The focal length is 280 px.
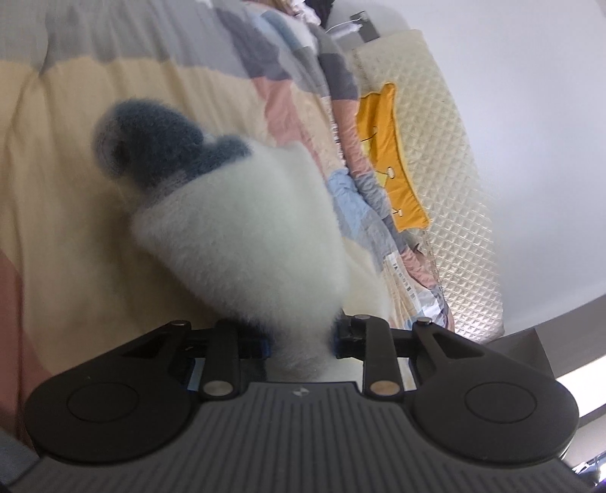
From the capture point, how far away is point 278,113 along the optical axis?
491 mm

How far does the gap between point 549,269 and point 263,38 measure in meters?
1.936

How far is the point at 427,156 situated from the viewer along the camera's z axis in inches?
48.59

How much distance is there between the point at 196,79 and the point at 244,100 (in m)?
0.107

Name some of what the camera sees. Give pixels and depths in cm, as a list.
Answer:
- yellow cushion (386, 159): 112.5 cm

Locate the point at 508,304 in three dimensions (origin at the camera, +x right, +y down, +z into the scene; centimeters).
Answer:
(132.0, 43.4, 147.7)

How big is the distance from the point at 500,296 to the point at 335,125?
54.34 inches

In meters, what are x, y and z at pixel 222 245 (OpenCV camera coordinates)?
(-0.030, 0.003, 0.101)

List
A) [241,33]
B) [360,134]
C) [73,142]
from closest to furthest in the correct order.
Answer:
[73,142] → [241,33] → [360,134]

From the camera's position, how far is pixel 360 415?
5.2 centimetres

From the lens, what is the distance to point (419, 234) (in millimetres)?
1354

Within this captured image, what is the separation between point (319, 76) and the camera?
74.6 centimetres

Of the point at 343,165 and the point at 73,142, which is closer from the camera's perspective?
the point at 73,142

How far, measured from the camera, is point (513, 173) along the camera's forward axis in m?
1.227

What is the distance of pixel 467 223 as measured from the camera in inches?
50.70

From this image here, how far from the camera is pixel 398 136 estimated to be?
3.807ft

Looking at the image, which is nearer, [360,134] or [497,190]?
[360,134]

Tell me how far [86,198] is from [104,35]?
0.173 metres
